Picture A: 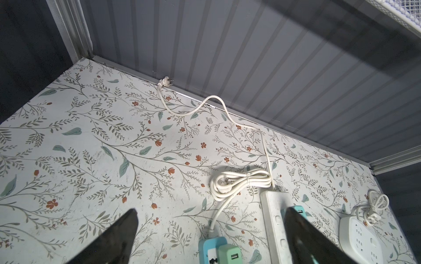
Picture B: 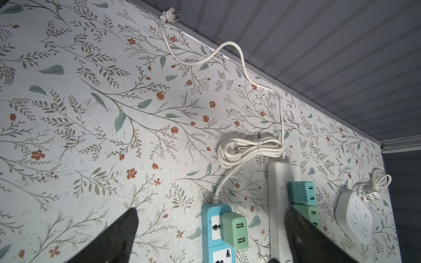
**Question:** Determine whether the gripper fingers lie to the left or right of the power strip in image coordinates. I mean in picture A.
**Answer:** Left

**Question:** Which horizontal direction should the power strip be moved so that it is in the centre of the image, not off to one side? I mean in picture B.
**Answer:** Left

